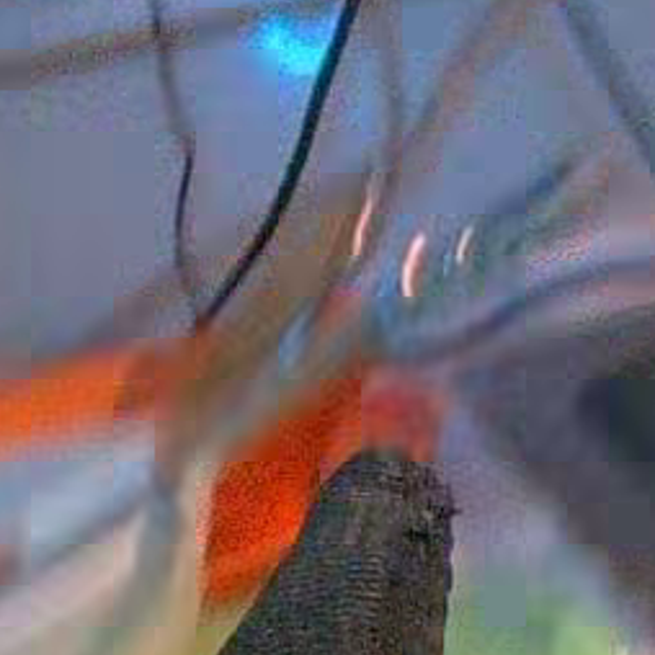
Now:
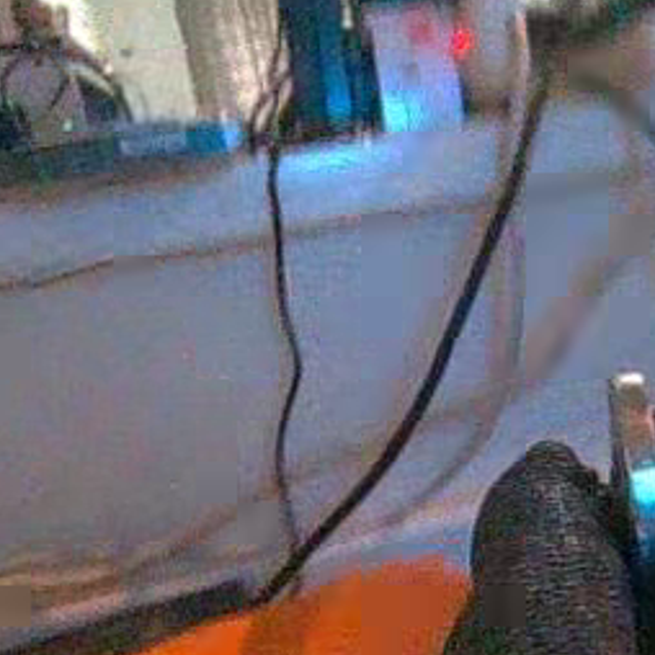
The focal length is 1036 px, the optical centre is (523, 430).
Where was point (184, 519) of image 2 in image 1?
[98, 315]
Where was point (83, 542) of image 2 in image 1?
[6, 341]
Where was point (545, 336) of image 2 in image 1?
[434, 125]
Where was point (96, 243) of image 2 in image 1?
out of view
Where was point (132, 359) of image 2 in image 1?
[36, 159]
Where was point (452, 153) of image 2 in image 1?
out of view
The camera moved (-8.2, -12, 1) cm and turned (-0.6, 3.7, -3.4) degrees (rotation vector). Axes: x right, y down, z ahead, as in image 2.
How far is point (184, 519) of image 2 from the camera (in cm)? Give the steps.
In image 1: (98, 315)
Lens distortion: small
Without the rotation = (98, 315) rotated by (0.6, -3.7, 3.4) degrees = (25, 273)
Shift in y = 273 - 519 = -246 px
Pixels from centre = 273 - 430 = -157 px
Depth = (focal length * move down - pixels from centre * move ahead) / shift = (1036 * (-12) - (-157) * 1) / (-246) = (-12432 - (-157)) / (-246) = -12275 / (-246) = 49.9 cm
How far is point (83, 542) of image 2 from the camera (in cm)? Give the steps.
In image 1: (6, 341)
Lens distortion: small
Without the rotation = (6, 341) rotated by (0.6, -3.7, 3.4) degrees = (-74, 293)
Shift in y = 293 - 542 = -249 px
Pixels from centre = 293 - 430 = -137 px
Depth = (focal length * move down - pixels from centre * move ahead) / shift = (1036 * (-12) - (-137) * 1) / (-249) = (-12432 - (-137)) / (-249) = -12295 / (-249) = 49.4 cm
